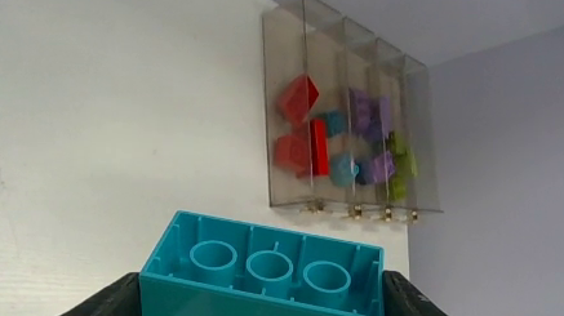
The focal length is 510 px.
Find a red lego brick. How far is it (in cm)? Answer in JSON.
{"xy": [292, 150], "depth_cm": 54.3}
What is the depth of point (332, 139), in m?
0.606
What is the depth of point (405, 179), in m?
0.738
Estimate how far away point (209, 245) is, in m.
0.142
